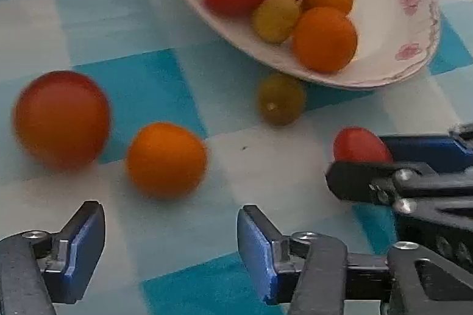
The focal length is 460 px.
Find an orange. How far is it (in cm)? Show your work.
Position in the image: (166, 159)
Opposite edges: (127, 149), (204, 175)
Span in the image = sqrt((204 - 127)^2 + (175 - 149)^2) = 81 px
True span ≈ 3.4 cm
Depth = focal length * true span / span in the image = 460 * 3.4 / 81 = 19.3 cm
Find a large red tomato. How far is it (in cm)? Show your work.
Position in the image: (62, 119)
Opposite edges: (11, 120), (111, 120)
Span in the image = 111 - 11 = 100 px
True span ≈ 4.2 cm
Depth = focal length * true span / span in the image = 460 * 4.2 / 100 = 19.3 cm
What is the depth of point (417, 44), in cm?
25.0
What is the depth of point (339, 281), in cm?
8.2
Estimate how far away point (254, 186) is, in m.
0.21
